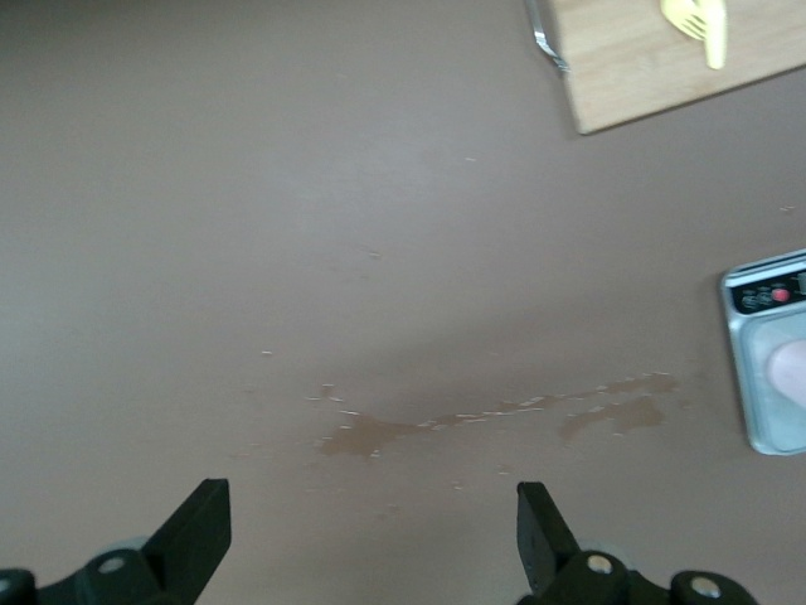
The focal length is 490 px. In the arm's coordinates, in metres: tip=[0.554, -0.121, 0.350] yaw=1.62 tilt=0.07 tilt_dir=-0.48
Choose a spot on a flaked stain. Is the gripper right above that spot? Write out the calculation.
Flaked stain: at (362, 437)
Where the gripper would land: (408, 318)
Gap right in the image ≈ -0.054 m
Gap up in the image ≈ -0.132 m
Image right, in the arm's axes = (cos(yaw), sin(yaw)) = (cos(1.62), sin(1.62)) = (-0.049, 0.999)
Image up, in the arm's axes = (-sin(yaw), cos(yaw)) = (-0.999, -0.049)
Move = gap right × image right + gap up × image up = -0.054 × (-0.049, 0.999) + (-0.132) × (-0.999, -0.049) = (0.135, -0.047) m
New position = tip + move = (0.554, -0.121) + (0.135, -0.047) = (0.689, -0.168) m
Distance to move = √(0.135² + (-0.047)²) = 0.143 m
Lined up (within 0.02 m)? 0.143 ≥ 0.02, so no
